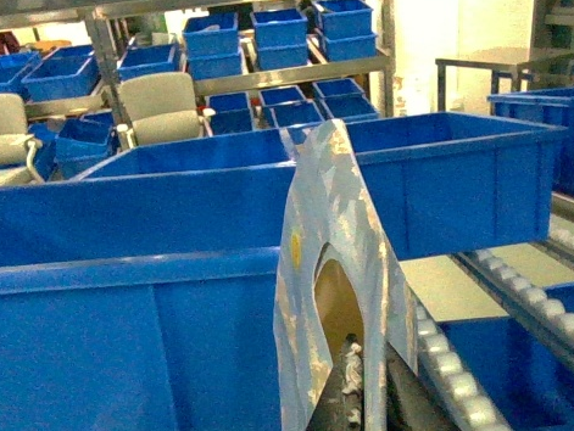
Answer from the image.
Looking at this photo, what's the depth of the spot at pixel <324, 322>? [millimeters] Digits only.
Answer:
132
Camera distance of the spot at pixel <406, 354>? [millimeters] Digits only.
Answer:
94
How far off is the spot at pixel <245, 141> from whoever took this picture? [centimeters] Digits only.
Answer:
104.2
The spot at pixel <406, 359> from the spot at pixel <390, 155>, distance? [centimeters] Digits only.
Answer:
57.1
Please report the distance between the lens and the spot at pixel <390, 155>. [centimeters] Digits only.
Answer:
64.2
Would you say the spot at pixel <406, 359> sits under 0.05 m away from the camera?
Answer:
No.
